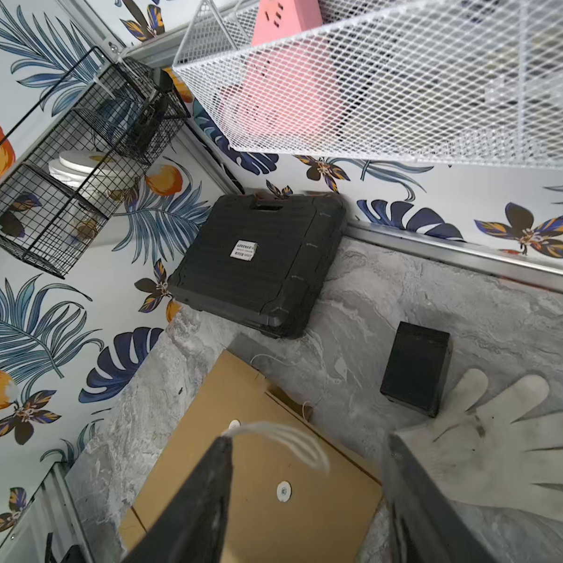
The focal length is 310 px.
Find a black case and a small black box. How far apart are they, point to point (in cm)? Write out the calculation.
Black case: at (261, 292), depth: about 58.2 cm
Small black box: at (420, 353), depth: about 43.2 cm
Gap in the image plane: about 25.2 cm
Depth gap = 58.2 - 43.2 = 15.0 cm
Distance = sqrt(gap in the image plane^2 + depth gap^2) = sqrt(25.2^2 + 15.0^2) = 29.3 cm
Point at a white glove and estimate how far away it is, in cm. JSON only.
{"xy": [483, 454], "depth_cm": 38.0}
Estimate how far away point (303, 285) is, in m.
0.567
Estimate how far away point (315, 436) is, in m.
0.482
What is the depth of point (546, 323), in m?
0.421
